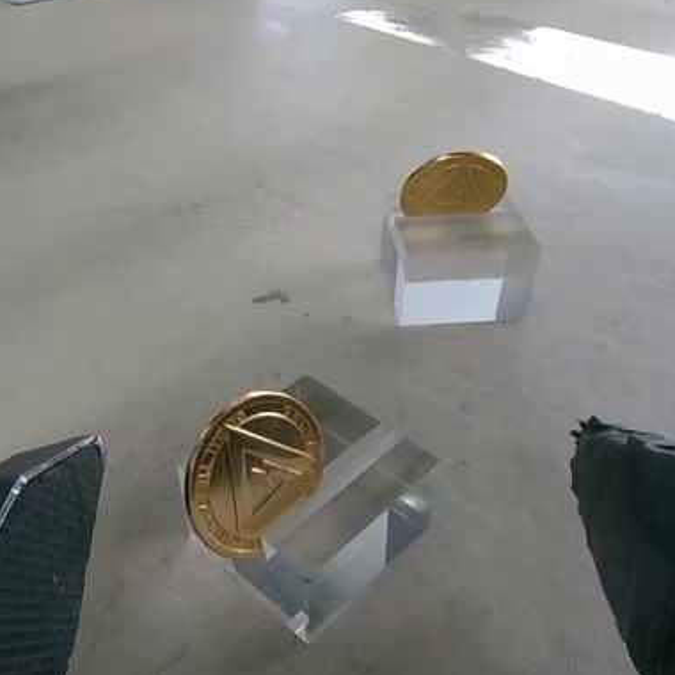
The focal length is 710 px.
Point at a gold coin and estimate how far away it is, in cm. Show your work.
Location: (254, 468)
Opposite edges: (198, 535), (303, 406)
Apparent size = √((303 − 198)² + (535 − 406)²) = 166 px
Physical size ≈ 2.6 cm
Distance from the camera = focal length × physical size / apparent size = 710 × 2.6 / 166 = 11.1 cm
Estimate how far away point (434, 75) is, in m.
0.289
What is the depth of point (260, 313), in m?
0.179
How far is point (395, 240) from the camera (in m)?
0.168
